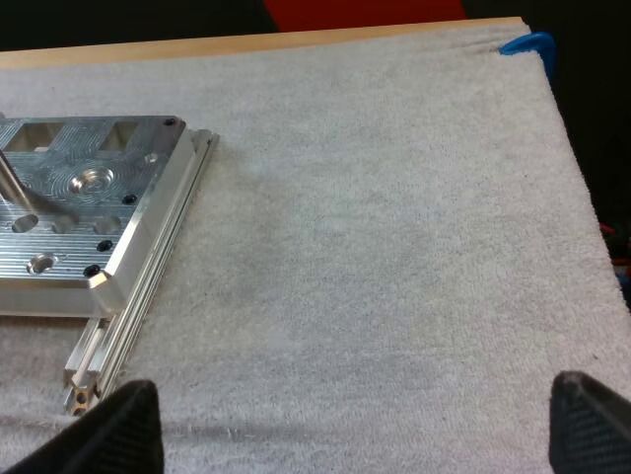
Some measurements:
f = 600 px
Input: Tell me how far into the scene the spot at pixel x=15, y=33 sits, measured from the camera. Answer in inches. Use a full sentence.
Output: The spot at pixel x=15, y=33 has a depth from the camera of 41.5 inches.
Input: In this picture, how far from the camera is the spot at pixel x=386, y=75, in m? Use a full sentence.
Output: From where the picture was taken, the spot at pixel x=386, y=75 is about 0.606 meters away.
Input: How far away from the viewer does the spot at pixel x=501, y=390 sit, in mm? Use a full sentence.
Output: In this image, the depth of the spot at pixel x=501, y=390 is roughly 351 millimeters.
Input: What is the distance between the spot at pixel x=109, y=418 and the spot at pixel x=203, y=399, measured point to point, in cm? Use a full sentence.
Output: The vector from the spot at pixel x=109, y=418 to the spot at pixel x=203, y=399 has a length of 29.4 centimeters.
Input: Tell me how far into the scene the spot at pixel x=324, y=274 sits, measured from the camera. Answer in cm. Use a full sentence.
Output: Relative to the camera, the spot at pixel x=324, y=274 sits at a depth of 42.8 centimeters.
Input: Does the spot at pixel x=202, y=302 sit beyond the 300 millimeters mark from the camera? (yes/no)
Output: yes
